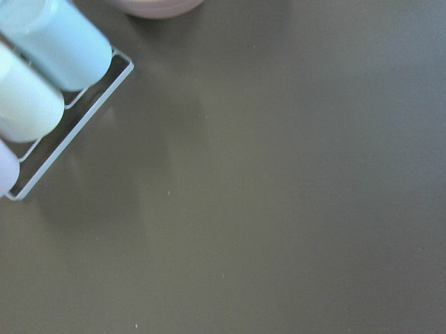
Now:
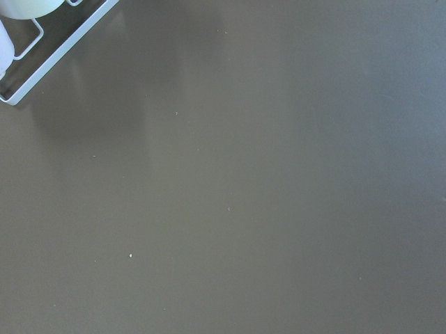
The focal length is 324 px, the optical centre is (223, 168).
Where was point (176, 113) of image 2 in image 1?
[167, 193]
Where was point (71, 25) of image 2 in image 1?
[67, 123]
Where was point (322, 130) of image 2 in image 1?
[299, 196]
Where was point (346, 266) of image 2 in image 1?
[332, 319]
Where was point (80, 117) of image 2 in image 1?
[81, 206]
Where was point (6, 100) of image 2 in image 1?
[14, 197]
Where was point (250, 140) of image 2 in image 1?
[235, 212]
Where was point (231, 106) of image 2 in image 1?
[216, 183]
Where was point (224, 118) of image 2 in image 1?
[211, 194]
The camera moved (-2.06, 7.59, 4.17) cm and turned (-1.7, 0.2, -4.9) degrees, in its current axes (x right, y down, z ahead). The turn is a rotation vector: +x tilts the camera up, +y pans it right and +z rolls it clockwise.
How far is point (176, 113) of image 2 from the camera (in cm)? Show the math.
Match in image 1: (167, 193)
Lens distortion: small
With the camera's turn undone = (167, 193) rotated by (1.7, -0.2, 4.9) degrees = (164, 178)
Shift in y = 178 - 113 = 65 px
Pixels from centre = 178 - 168 = 10 px
Depth = (focal length * move down - pixels from centre * move ahead) / shift = (324 * 7.59 - 10 * 4.17) / 65 = (2459.16 - 41.7) / 65 = 2417.46 / 65 = 37.2 cm
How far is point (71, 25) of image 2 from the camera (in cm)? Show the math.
Match in image 1: (67, 123)
Lens distortion: small
With the camera's turn undone = (67, 123) rotated by (1.7, -0.2, 4.9) degrees = (70, 100)
Shift in y = 100 - 25 = 75 px
Pixels from centre = 100 - 168 = -68 px
Depth = (focal length * move down - pixels from centre * move ahead) / shift = (324 * 7.59 - (-68) * 4.17) / 75 = (2459.16 - (-283.56)) / 75 = 2742.72 / 75 = 36.6 cm
